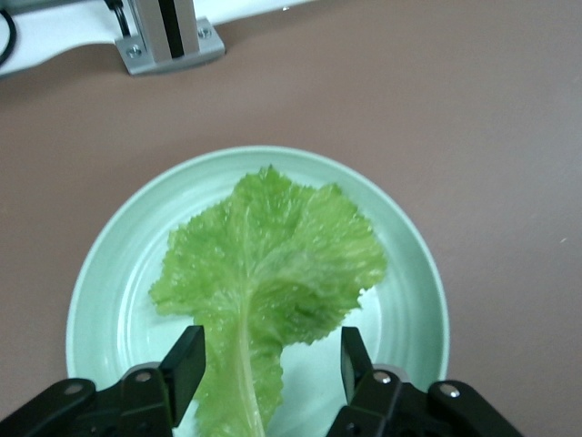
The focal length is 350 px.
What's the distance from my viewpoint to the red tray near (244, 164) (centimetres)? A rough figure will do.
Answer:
I don't see the red tray anywhere in the frame.
Distance of the mint plate near (415, 274) from camera < 40cm?
Answer:
yes
What is the direct line distance between the surface at (25, 228) and the surface at (329, 223) (centimetres)? A rough figure will do.
Answer:
19cm
Does this frame include the lettuce?
Answer:
yes
what is distance of the surface at (376, 316) to the camera
Report lengths in centimetres. A rough figure will do.
Answer:
20cm
